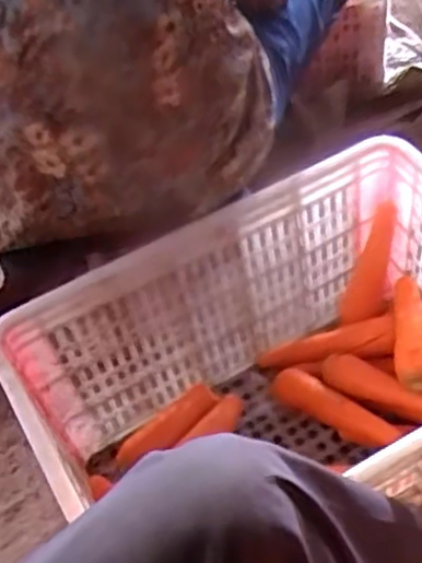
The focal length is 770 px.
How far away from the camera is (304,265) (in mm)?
986

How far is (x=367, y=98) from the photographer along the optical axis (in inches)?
54.43

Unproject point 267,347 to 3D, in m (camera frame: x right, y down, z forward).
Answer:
(0.078, 0.091, 1.057)

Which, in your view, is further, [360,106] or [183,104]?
[360,106]

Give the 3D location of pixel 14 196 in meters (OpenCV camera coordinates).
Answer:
(-0.200, -0.086, 0.826)

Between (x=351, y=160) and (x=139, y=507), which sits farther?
(x=351, y=160)

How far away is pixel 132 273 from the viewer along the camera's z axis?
0.838 meters

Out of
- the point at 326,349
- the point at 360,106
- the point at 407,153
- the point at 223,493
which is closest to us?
the point at 223,493

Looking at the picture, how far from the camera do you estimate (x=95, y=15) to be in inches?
27.66

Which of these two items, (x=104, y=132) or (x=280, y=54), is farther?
(x=280, y=54)

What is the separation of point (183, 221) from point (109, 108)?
0.522 feet

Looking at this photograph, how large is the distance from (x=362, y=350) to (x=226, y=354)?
0.192 metres

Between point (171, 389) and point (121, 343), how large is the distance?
0.127 meters

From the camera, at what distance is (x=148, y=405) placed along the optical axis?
3.241 feet

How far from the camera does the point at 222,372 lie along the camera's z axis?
1049 mm

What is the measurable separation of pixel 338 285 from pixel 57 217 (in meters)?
0.389

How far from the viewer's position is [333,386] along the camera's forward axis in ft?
3.106

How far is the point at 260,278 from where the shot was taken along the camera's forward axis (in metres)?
0.967

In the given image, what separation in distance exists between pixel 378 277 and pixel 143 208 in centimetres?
34.5

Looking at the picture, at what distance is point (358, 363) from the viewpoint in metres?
0.929

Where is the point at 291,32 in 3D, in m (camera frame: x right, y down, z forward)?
(0.102, -0.308, 0.979)

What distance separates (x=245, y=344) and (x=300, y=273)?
128 mm

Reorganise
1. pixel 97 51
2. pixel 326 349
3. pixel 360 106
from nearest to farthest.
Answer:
pixel 97 51 → pixel 326 349 → pixel 360 106
